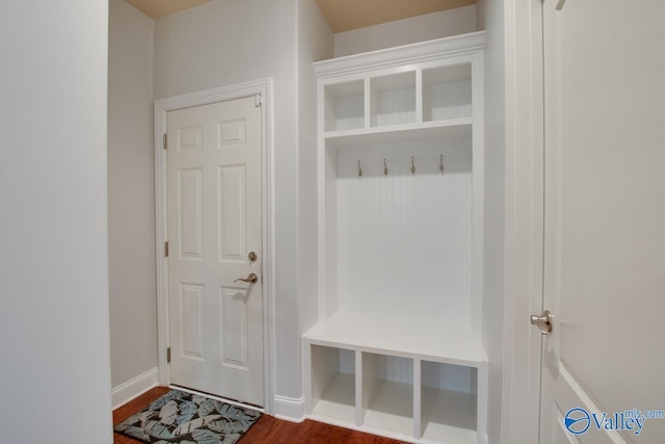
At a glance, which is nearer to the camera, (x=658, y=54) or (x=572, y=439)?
(x=658, y=54)

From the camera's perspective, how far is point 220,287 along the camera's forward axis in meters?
2.13

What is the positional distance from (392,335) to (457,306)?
0.55 m

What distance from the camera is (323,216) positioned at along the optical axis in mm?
2146

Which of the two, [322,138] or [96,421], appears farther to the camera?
[322,138]

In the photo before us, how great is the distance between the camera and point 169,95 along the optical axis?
7.37 feet

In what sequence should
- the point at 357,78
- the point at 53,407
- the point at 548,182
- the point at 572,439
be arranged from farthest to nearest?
the point at 357,78, the point at 548,182, the point at 572,439, the point at 53,407

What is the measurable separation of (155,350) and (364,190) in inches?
81.1

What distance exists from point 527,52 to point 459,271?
1.41 meters

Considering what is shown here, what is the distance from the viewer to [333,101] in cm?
232

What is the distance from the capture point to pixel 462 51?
1.81m

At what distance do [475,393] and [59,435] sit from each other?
225 cm

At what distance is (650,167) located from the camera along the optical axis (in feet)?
1.83

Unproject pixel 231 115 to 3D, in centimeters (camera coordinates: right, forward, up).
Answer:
(-71, 207, 74)

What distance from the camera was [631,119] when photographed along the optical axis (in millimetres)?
604

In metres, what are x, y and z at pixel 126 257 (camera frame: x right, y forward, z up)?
(-1.48, 2.12, -0.25)

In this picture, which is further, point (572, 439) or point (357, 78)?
point (357, 78)

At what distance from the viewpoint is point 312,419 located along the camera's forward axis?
1911 millimetres

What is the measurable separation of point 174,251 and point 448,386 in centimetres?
228

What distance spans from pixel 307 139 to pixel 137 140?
4.22 ft

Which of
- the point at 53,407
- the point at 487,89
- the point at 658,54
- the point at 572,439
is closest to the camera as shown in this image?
the point at 658,54

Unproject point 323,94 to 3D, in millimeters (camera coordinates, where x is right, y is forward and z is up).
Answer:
(-63, 2129, 919)

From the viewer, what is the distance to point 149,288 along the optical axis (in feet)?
7.48
